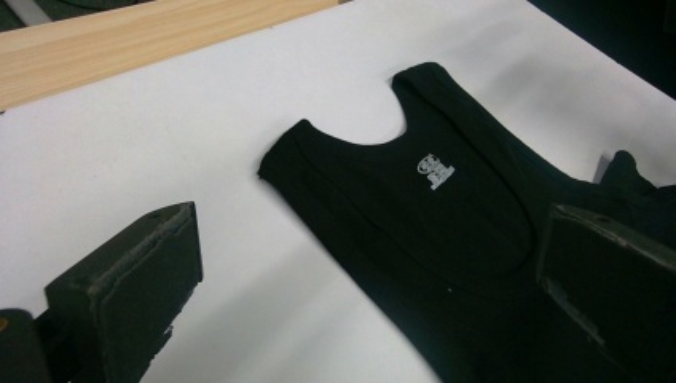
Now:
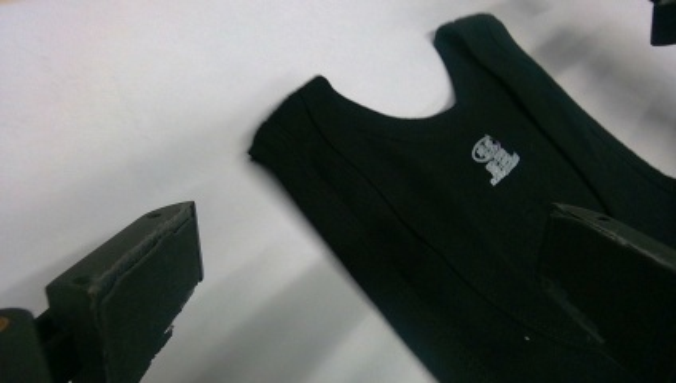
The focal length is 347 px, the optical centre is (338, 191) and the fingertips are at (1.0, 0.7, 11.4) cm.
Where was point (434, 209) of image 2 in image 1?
[387, 207]
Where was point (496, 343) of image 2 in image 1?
[427, 293]
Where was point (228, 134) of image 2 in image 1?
[244, 161]
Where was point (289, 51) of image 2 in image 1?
[282, 101]
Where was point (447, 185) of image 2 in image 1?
[397, 191]
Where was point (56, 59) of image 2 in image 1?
[128, 117]
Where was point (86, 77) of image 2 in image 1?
[148, 127]
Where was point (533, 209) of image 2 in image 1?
[463, 206]
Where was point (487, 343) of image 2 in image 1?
[420, 293]
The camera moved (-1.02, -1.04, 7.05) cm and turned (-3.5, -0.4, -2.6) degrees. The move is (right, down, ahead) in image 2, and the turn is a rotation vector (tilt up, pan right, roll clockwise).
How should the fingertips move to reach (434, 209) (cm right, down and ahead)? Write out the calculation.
Match in image 1: (387, 207)
Lens distortion: small
Corrected for the turn = (387, 207) rotated by (3.5, 0.4, 2.6) degrees = (389, 188)
Parallax in x = 389 - 434 = -45 px
Pixels from centre = 389 - 338 = 51 px
Depth = (focal length * move right - pixels from centre * move ahead) / parallax = (347 * (-1.02) - 51 * 7.05) / (-45) = (-353.94 - 359.55) / (-45) = -713.49 / (-45) = 15.9 cm
Right of the camera = (x - centre x) * depth / focal length = (434 - 338) * 15.9 / 347 = 4.4 cm
Down from the camera = (y - centre y) * depth / focal length = (209 - 191) * 15.9 / 347 = 0.8 cm
From the fingertips = (right, down, depth) - fingertips = (4.4, 0.8, 15.9) - (1.0, 0.7, 11.4) = (3.4, 0.1, 4.5) cm
Between the fingers? no
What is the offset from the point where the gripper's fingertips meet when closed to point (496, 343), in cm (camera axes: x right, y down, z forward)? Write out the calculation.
Match in image 1: (427, 293)
Lens distortion: small
Corrected for the turn = (427, 293) rotated by (3.5, 0.4, 2.6) degrees = (424, 274)
Parallax in x = 424 - 496 = -72 px
Pixels from centre = 424 - 338 = 86 px
Depth = (focal length * move right - pixels from centre * move ahead) / parallax = (347 * (-1.02) - 86 * 7.05) / (-72) = (-353.94 - 606.3) / (-72) = -960.24 / (-72) = 13.3 cm
Right of the camera = (x - centre x) * depth / focal length = (496 - 338) * 13.3 / 347 = 6.1 cm
Down from the camera = (y - centre y) * depth / focal length = (343 - 191) * 13.3 / 347 = 5.8 cm
From the fingertips = (right, down, depth) - fingertips = (6.1, 5.8, 13.3) - (1.0, 0.7, 11.4) = (5.1, 5.1, 1.9) cm
Between the fingers? no
